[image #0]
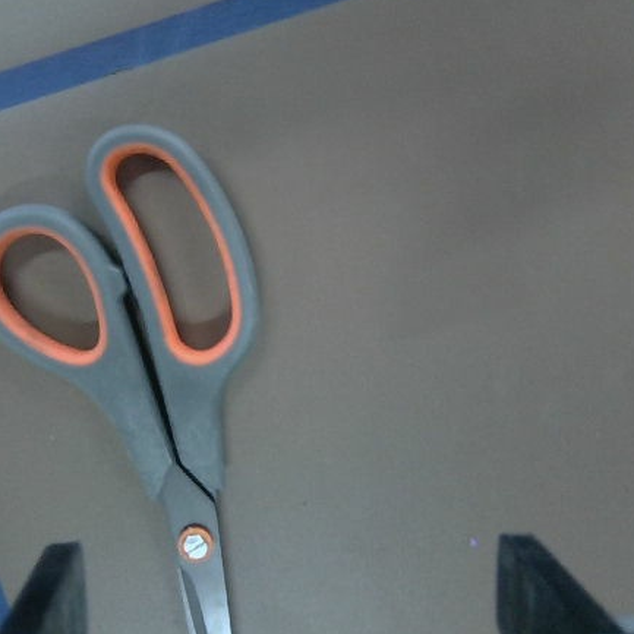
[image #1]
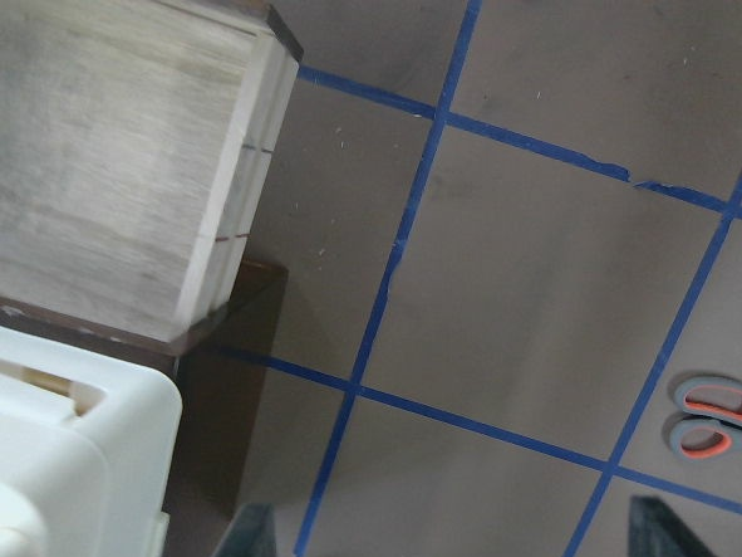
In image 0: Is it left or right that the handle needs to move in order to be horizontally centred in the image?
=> Right
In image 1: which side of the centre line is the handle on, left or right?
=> Right
